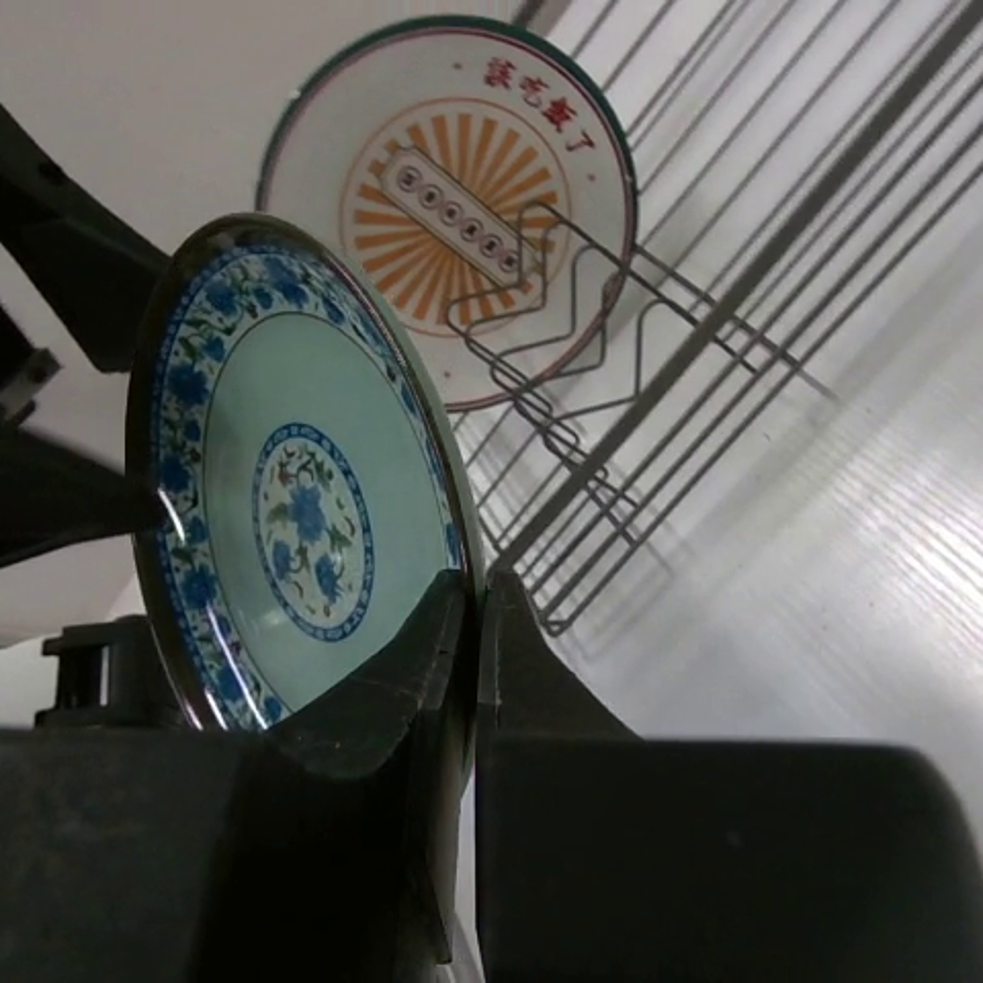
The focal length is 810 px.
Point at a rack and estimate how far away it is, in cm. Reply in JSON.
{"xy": [814, 138], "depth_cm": 41.0}
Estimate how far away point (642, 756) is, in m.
0.033
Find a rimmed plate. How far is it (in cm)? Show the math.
Location: (437, 152)
Edge pixels: (338, 54), (597, 324)
Span in pixels = √((597 − 338)² + (324 − 54)²) = 374 px
Actual span ≈ 19.1 cm
Distance from the camera = focal length × actual span ÷ span in pixels = 810 × 19.1 ÷ 374 = 41.4 cm
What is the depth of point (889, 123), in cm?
37.6
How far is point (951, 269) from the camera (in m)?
0.341
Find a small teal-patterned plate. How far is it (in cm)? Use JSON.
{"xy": [285, 429], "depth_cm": 19.0}
